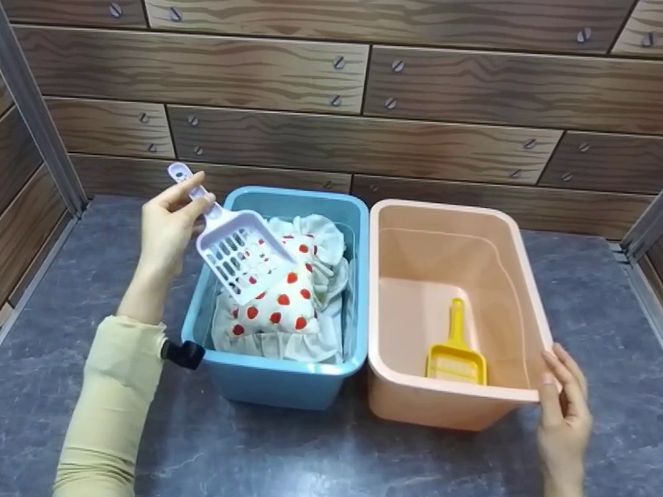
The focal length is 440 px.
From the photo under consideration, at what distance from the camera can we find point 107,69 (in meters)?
0.73

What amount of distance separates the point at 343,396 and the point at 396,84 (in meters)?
0.51

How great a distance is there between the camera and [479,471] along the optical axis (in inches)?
24.39

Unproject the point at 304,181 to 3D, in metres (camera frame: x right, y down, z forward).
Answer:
(-0.054, -0.135, 0.885)

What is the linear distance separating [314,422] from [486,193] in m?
0.56

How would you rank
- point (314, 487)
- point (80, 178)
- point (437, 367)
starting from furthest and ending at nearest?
point (80, 178) > point (437, 367) > point (314, 487)

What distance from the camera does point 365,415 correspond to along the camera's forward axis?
0.66 m

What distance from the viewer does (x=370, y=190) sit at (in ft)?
2.96

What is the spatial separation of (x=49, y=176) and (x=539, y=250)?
39.43 inches

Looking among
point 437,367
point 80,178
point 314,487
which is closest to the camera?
point 314,487

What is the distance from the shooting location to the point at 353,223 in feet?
2.40

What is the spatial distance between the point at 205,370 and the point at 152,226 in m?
0.30

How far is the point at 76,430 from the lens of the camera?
1.313 feet

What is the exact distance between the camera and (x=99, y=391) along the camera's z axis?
40.8cm

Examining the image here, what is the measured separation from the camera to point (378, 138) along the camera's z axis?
0.81m

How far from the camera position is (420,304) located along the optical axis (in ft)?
2.63

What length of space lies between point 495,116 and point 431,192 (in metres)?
0.19

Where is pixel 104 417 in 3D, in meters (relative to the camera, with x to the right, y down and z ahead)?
(-0.220, 0.164, 0.407)

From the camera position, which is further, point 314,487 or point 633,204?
point 633,204

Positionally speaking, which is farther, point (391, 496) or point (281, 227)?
point (281, 227)

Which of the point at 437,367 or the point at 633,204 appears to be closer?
the point at 437,367

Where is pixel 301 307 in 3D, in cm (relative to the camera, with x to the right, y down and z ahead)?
(-4.2, 8.3, 61.4)

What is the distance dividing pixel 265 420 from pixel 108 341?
0.30 metres
